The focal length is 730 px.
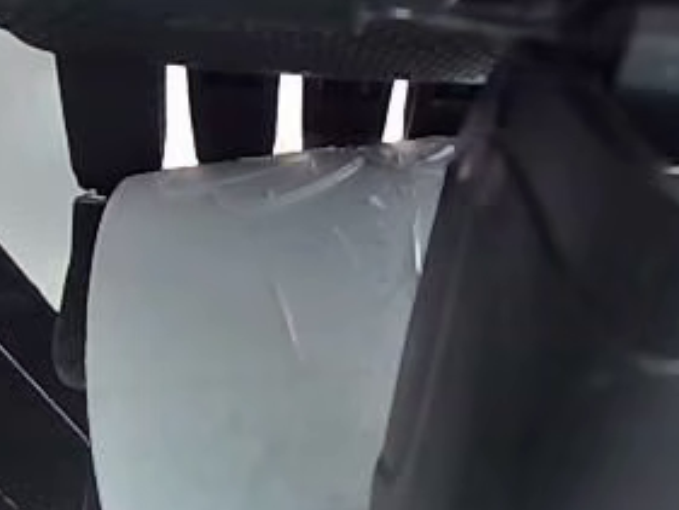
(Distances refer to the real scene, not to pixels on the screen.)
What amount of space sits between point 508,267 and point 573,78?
1.5 cm

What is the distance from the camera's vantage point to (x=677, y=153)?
0.056 meters

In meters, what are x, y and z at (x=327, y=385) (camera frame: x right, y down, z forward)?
(-0.001, 0.017, 0.094)

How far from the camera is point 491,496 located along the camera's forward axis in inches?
2.44

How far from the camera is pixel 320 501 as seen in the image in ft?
0.310

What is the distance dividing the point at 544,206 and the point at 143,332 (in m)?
0.061

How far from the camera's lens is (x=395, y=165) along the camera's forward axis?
0.329 feet

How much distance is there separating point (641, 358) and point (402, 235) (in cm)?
4.7

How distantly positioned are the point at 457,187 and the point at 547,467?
1.00 inches

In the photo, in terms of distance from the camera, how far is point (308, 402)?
94 millimetres

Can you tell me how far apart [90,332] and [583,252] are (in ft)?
0.230

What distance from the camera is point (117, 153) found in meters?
0.123

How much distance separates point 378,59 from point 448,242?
0.139ft

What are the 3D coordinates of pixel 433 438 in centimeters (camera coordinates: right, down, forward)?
(0.9, 1.7, 6.8)

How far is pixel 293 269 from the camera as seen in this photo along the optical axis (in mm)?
96

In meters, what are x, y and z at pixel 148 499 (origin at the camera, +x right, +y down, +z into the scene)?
(-0.025, 0.032, 0.097)

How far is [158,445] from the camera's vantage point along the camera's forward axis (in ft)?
0.315

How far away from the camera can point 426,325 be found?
7.3cm
